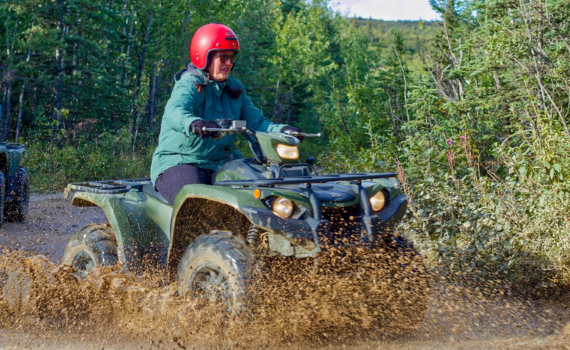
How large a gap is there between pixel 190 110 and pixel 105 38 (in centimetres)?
3719

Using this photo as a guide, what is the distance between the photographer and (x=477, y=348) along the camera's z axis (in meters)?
7.08

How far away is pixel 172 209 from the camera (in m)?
8.10

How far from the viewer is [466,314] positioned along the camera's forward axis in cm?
873

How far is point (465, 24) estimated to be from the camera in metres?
19.5

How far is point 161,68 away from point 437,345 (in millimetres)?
47758

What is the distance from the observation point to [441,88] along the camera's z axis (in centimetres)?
1617

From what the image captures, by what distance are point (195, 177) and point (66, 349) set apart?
161 cm

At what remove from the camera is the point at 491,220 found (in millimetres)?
11430

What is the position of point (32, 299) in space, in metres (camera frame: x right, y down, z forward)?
(-1.80, 0.89, 8.37)

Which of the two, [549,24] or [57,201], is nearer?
[549,24]

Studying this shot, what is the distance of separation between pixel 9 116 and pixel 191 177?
32.9 m

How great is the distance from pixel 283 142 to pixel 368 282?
1035 mm

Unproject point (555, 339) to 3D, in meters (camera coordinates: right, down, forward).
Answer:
(1.78, 1.08, 7.71)

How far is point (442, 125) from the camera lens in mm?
15953

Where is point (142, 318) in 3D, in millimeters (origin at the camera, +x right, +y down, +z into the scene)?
(-899, 906, 7391)

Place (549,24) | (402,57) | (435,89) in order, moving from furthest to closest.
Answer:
(402,57) → (435,89) → (549,24)

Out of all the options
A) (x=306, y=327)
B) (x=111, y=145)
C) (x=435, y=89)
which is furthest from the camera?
(x=111, y=145)

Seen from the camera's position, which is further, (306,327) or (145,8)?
(145,8)

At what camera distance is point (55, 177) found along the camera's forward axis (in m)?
28.2

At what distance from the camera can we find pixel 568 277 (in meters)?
9.88

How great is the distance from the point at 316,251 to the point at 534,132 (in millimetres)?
5797

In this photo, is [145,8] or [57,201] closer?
[57,201]
